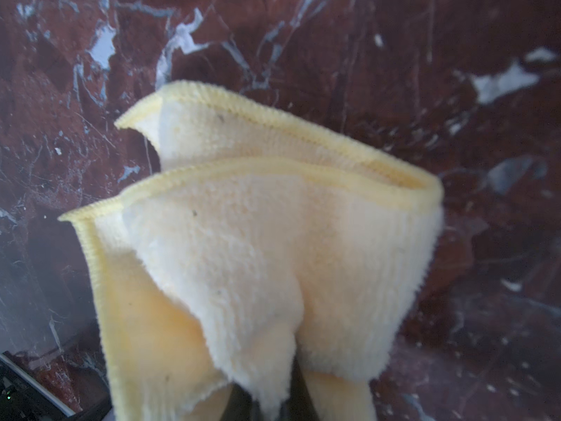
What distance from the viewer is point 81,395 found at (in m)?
0.245

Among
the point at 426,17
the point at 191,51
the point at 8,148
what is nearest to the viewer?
the point at 426,17

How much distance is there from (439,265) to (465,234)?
0.47 inches

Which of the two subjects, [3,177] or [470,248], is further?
[3,177]

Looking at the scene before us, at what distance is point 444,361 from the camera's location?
89 mm

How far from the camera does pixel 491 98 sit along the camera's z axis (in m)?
0.066

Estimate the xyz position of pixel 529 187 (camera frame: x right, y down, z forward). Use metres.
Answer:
(0.068, -0.006, 0.068)

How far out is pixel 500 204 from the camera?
0.235ft

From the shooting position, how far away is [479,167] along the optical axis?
0.071 meters

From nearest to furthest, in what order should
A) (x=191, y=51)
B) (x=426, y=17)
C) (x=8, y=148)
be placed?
(x=426, y=17) < (x=191, y=51) < (x=8, y=148)

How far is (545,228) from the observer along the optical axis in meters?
0.069

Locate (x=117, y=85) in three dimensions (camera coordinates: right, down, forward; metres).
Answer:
(-0.082, -0.058, 0.114)

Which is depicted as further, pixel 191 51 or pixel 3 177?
pixel 3 177

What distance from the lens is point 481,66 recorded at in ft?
0.215

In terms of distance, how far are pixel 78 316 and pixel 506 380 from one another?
11.08 inches

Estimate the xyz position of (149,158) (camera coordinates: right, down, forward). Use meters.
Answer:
(-0.068, -0.025, 0.118)

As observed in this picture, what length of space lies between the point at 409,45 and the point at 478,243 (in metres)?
0.059

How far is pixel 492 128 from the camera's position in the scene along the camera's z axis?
0.223 feet

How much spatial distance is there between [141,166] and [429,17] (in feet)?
0.427

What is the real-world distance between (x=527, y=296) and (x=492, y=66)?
2.46 inches

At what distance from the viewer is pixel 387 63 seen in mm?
73
